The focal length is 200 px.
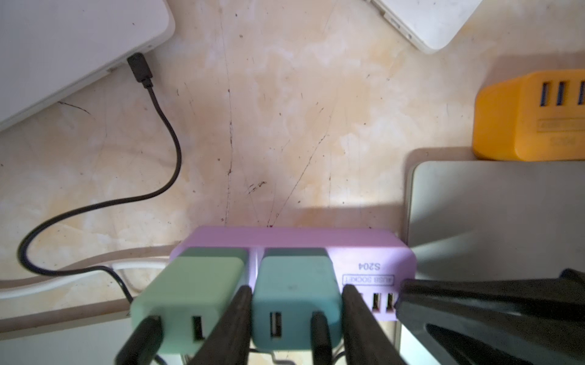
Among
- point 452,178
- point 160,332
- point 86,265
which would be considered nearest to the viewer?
point 160,332

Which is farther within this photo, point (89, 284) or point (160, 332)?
point (89, 284)

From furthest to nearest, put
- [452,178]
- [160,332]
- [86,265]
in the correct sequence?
[86,265] → [452,178] → [160,332]

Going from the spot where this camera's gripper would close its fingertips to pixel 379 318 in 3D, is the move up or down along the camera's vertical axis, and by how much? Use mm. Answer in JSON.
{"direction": "down", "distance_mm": 35}

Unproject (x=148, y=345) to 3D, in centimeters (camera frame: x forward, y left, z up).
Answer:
(7.6, 5.4, -5.8)

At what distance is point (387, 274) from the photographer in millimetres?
132

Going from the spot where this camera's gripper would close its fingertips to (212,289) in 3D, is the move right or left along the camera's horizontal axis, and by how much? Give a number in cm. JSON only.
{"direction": "left", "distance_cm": 3.7}

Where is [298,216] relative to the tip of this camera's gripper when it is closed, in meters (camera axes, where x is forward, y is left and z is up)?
(0.063, -0.003, 0.025)

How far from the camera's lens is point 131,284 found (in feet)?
0.542

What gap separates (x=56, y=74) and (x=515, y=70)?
0.309 metres

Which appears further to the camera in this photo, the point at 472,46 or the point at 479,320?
the point at 472,46

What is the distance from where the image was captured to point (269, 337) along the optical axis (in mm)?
86

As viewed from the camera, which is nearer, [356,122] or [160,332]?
[160,332]

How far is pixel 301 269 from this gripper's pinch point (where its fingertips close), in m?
0.013

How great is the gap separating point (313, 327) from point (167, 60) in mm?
174

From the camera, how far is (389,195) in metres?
0.157

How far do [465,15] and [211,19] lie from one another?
0.537 ft

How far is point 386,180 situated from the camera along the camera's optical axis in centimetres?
15.5

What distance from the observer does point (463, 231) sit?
14.6cm

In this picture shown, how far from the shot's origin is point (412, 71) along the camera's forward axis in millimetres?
144

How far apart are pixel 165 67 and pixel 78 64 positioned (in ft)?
0.162

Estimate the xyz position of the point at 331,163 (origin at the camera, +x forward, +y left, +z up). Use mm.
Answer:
(153, -27, 12)

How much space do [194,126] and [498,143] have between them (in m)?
0.206

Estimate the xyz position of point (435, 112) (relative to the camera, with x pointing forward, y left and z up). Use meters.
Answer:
(0.149, -0.102, 0.046)

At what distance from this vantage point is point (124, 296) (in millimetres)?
166

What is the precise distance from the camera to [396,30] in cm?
14.1

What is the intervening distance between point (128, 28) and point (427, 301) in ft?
0.761
